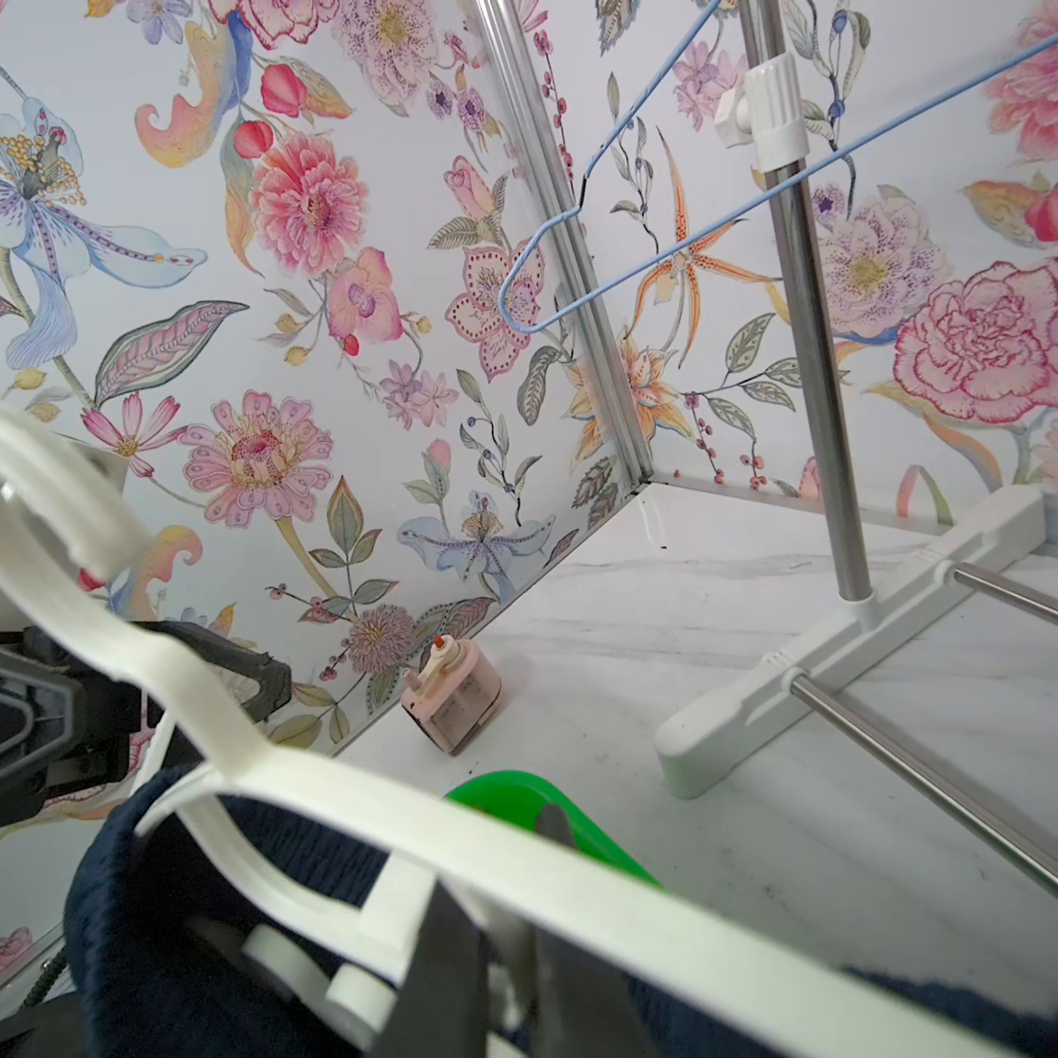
Input: From this photo, how wide is the white clip at <763, 115>? [metres]
Output: 0.049
Input: Looking at this photo, what's the depth of the white clip at <763, 115>? [metres]
Output: 0.327
